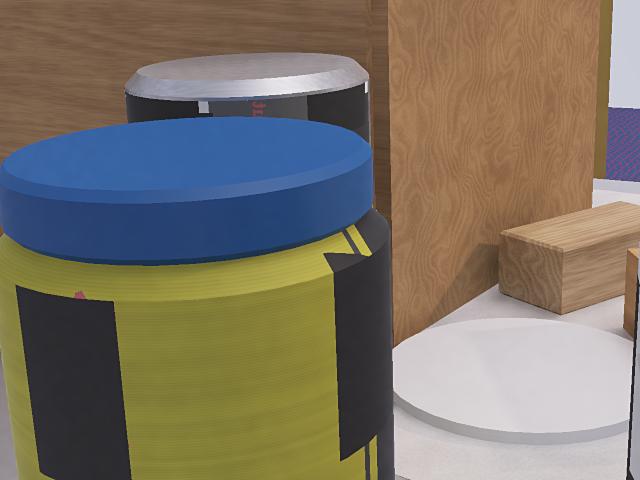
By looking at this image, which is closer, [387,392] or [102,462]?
[102,462]

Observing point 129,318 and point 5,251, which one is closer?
point 129,318

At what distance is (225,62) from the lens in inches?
12.55

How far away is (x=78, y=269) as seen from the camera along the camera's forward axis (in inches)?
7.76

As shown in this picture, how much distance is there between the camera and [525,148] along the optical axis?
44.4 centimetres

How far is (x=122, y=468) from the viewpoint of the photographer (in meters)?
0.202

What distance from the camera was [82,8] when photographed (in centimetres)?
42.4

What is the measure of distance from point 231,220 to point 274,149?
0.114 feet

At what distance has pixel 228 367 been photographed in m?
0.196

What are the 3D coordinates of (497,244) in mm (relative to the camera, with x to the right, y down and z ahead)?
(76, 2, 435)

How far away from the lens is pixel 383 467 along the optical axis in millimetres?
231

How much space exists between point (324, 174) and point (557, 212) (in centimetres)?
30.2

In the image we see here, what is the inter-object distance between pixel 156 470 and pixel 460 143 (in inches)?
9.00

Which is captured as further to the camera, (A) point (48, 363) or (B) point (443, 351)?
(B) point (443, 351)

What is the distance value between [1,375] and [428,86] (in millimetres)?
186

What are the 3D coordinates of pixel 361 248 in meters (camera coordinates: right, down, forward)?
(0.009, 0.002, 0.212)

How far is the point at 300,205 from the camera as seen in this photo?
7.79 inches

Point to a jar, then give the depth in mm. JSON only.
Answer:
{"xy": [197, 303], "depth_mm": 191}
